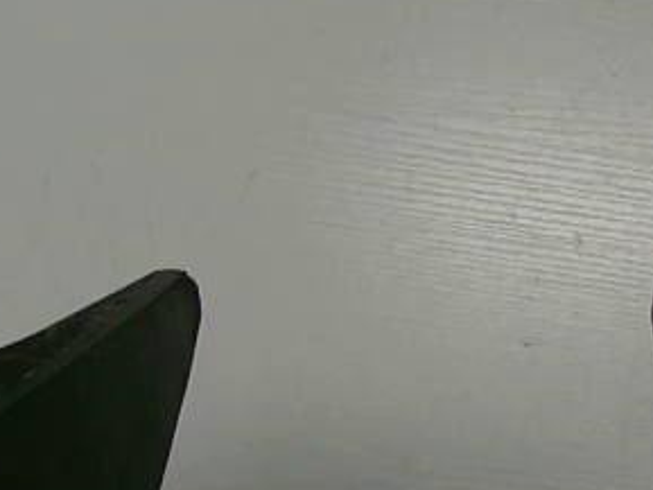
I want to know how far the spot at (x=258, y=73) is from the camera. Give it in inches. 16.9 in
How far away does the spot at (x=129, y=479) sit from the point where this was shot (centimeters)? 12.9 cm
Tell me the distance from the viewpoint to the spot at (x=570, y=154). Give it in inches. 15.8 in
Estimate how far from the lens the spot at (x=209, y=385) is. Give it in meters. 0.416 m
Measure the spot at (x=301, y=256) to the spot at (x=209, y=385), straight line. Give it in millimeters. 71 mm
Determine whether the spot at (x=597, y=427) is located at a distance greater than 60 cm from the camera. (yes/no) No
